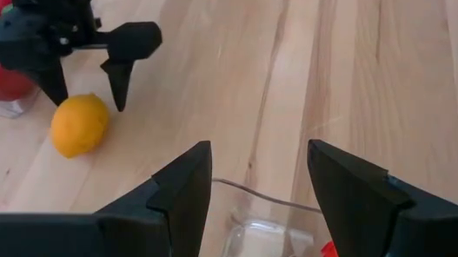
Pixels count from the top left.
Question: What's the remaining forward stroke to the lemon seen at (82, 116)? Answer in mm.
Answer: 211 mm

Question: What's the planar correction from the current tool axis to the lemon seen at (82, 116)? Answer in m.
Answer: 0.189 m left, then 0.070 m down

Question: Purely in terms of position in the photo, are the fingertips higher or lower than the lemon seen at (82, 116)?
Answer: lower

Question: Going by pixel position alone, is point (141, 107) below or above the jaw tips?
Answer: above

